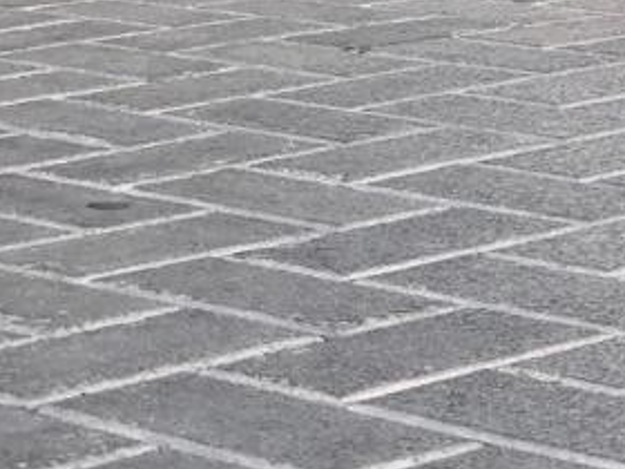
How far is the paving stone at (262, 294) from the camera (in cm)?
307.8
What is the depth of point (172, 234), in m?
3.281
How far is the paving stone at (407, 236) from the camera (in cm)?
328.1
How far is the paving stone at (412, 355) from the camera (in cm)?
287.3
